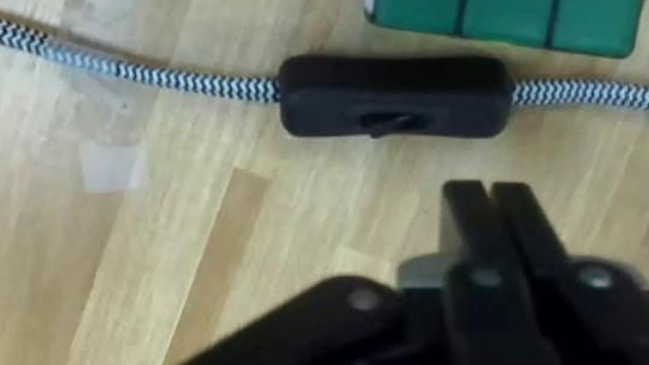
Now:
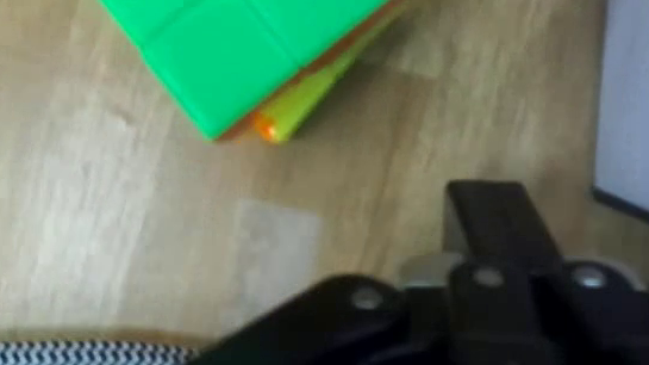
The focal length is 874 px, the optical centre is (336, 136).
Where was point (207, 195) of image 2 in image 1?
out of view
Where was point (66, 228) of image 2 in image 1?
out of view
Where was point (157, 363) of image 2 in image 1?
[11, 46]
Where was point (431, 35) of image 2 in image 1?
out of view
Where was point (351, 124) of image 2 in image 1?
out of view
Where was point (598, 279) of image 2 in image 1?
on the gripper
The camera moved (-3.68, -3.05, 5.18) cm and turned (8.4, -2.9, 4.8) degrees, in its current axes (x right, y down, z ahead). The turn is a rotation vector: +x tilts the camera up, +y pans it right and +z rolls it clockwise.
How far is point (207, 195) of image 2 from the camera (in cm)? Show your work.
Same point in image 1: out of view, so can't triangulate
Estimated depth ≈ 18.7 cm
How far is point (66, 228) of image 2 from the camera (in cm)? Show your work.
Same point in image 1: out of view, so can't triangulate
Estimated depth ≈ 18.9 cm
